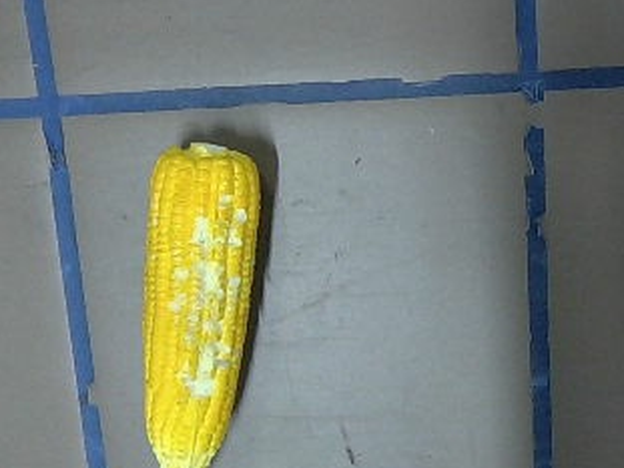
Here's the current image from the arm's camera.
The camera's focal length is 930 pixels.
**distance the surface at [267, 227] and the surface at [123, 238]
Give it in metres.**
0.075 metres

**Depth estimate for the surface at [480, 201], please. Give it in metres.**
0.457 metres

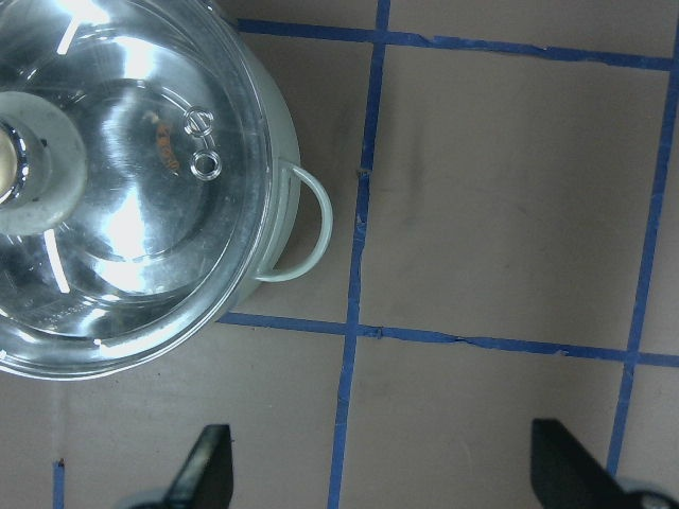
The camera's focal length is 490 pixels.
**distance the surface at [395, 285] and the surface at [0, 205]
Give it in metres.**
0.279 metres

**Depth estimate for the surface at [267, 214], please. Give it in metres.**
0.276 metres

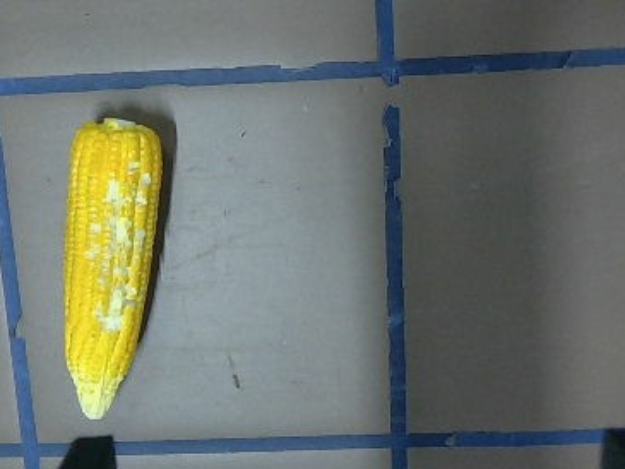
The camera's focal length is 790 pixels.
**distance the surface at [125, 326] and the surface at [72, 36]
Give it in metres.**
0.172 metres

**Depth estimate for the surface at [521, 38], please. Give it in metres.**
0.450 metres

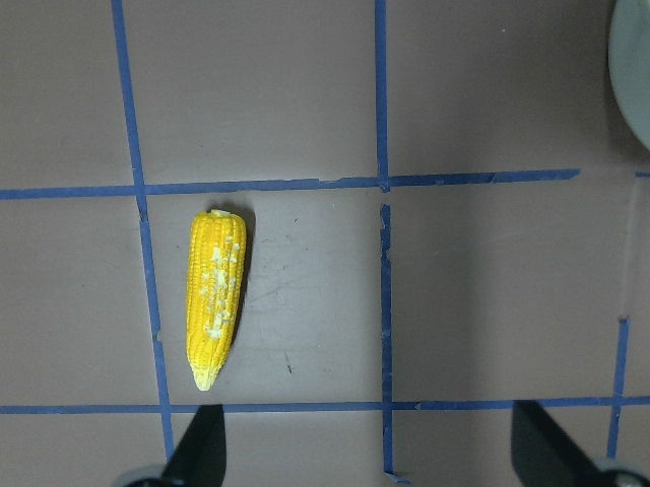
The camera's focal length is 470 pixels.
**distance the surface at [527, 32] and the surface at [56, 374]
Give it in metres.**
0.583 metres

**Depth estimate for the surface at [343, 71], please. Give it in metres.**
0.430 metres

